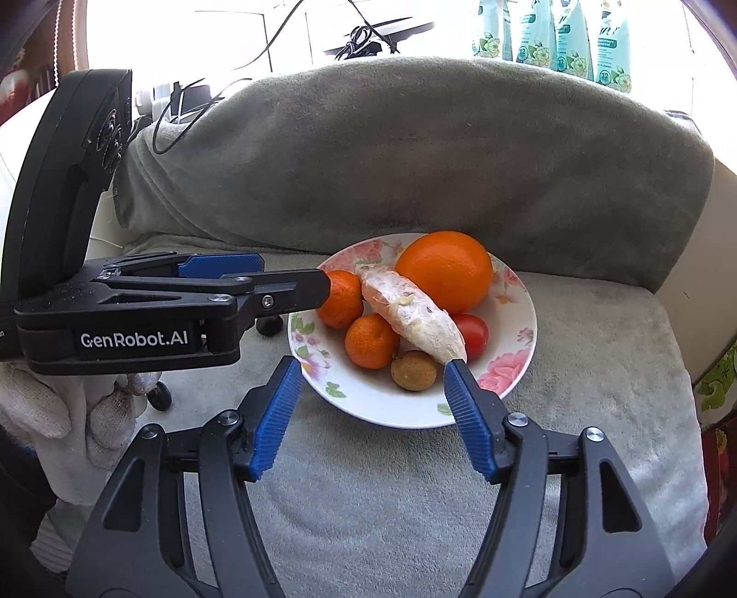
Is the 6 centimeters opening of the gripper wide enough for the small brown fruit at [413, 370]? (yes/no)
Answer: Yes.
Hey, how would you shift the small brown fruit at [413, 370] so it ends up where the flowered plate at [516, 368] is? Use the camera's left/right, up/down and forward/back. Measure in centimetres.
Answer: Right by 6.2 centimeters / up by 0.1 centimeters / back by 1.2 centimeters.
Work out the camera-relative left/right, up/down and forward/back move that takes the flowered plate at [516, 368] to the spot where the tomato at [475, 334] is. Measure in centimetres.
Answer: Left by 2.1 centimeters / up by 1.9 centimeters / forward by 2.3 centimeters.
